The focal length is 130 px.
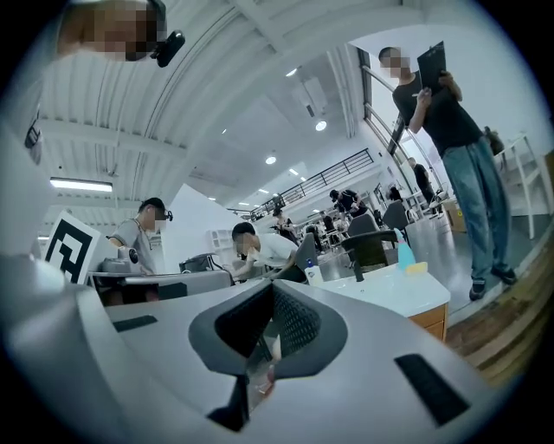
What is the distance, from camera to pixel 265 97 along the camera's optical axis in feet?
9.872

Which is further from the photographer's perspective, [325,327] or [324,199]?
[324,199]

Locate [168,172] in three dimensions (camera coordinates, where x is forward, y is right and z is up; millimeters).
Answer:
(1931, -1963, 843)

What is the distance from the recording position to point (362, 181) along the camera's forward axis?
4.792 m

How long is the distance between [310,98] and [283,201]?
4.424 m

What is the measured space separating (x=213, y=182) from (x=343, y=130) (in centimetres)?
627.1

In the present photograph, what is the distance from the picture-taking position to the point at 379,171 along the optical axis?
4319 mm

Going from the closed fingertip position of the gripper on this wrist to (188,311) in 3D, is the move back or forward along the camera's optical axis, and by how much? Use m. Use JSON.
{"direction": "back", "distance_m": 0.054}

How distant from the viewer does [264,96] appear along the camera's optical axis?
9.785ft

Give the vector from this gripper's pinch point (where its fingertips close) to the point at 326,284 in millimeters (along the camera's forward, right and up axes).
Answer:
(609, 319, -347)

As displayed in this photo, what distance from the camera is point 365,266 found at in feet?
2.748

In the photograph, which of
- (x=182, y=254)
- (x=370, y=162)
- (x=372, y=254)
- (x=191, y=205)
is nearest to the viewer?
(x=372, y=254)

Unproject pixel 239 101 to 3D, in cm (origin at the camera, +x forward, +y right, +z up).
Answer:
(114.5, -40.2, 129.4)

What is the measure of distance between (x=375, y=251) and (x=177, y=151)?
101.48 inches

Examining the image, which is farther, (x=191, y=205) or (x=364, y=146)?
(x=364, y=146)

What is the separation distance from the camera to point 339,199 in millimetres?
2448

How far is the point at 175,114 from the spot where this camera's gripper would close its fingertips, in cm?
207.4

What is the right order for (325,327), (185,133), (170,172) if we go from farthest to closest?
(170,172) → (185,133) → (325,327)

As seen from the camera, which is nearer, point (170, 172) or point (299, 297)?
point (299, 297)

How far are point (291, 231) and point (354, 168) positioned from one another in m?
4.572

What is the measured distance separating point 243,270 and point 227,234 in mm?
3053

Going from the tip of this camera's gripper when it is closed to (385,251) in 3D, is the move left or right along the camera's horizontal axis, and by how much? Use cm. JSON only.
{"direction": "right", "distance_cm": 78.9}

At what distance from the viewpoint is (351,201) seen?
229.0 centimetres

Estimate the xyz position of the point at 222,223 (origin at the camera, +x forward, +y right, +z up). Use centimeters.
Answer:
(432.2, -181.1, -17.8)

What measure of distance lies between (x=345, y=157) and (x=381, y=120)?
2164mm

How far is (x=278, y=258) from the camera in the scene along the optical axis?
47.00 inches

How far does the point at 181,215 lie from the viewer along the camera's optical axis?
10.116ft
